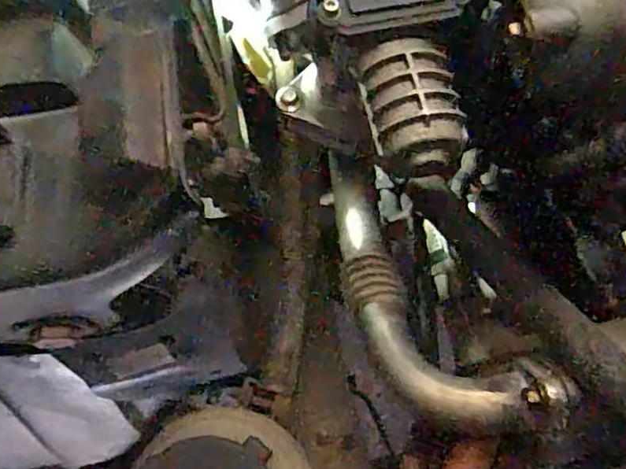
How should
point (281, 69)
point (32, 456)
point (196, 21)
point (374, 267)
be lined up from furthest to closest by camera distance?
point (32, 456)
point (281, 69)
point (374, 267)
point (196, 21)

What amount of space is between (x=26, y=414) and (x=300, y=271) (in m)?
0.304

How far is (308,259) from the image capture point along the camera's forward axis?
17.16 inches

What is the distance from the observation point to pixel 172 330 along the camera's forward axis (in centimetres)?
42.7

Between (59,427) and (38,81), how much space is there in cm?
36.3

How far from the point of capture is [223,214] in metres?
0.428

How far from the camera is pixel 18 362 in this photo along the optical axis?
0.510 metres

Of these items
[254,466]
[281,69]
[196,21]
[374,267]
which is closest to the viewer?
[254,466]

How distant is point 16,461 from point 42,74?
432mm

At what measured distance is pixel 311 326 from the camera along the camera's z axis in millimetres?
437

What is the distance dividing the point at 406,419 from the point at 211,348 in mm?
145

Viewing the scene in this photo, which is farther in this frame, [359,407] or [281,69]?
[281,69]

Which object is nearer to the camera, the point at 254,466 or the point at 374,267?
the point at 254,466

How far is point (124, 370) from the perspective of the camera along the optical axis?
0.433 m

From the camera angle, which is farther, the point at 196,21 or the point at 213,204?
the point at 213,204

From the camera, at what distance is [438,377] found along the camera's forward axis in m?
0.348

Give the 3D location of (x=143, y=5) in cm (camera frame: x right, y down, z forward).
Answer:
(-8.4, -11.5, 31.2)

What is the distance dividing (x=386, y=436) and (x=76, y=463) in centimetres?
36.9

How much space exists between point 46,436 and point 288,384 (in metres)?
0.288

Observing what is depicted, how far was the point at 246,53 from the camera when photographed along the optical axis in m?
0.481

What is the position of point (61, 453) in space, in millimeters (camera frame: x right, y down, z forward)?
(-246, 215, 616)

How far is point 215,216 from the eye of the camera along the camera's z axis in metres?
0.426

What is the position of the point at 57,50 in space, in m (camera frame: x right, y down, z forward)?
(-0.143, -0.103, 0.353)
